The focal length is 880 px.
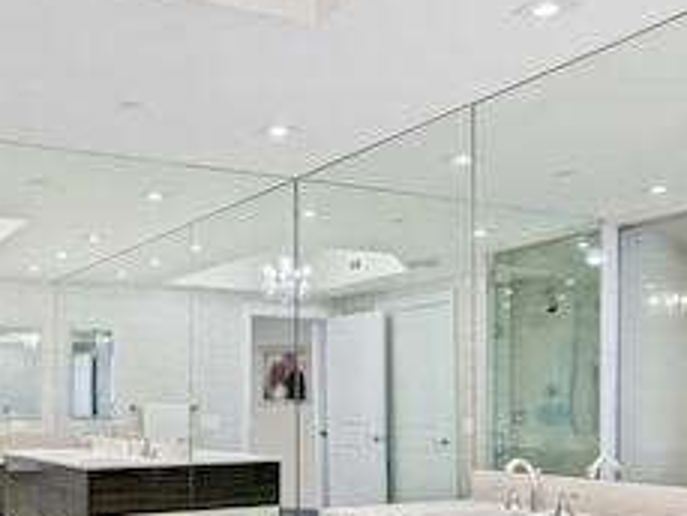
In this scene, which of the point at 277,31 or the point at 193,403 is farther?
the point at 193,403

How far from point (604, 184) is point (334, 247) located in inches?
65.4

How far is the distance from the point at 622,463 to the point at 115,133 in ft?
7.30

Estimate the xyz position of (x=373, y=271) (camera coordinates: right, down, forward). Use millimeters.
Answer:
(124, 86, 4336)

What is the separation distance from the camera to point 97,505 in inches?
153

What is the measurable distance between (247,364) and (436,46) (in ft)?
7.44

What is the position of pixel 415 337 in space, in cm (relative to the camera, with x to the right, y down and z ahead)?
(31, 38, 408)

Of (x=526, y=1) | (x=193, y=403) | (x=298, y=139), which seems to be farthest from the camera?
(x=193, y=403)

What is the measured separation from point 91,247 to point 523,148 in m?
2.31

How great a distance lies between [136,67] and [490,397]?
1732 mm

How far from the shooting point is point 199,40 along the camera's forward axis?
2673mm

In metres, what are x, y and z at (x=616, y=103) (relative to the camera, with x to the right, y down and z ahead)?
(0.82, -0.45, 2.97)

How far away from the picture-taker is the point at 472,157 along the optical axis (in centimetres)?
347

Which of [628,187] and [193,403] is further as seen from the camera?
[193,403]

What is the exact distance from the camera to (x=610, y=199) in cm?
303

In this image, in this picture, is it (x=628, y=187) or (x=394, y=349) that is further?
(x=394, y=349)

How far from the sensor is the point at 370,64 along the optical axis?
292cm

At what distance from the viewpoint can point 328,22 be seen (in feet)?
8.50

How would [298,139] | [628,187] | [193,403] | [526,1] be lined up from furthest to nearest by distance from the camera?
1. [193,403]
2. [298,139]
3. [628,187]
4. [526,1]

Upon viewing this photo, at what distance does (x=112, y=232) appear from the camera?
4562mm

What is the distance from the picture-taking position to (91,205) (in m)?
4.26

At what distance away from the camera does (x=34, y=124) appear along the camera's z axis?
11.1 feet

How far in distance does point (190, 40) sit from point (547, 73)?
116cm
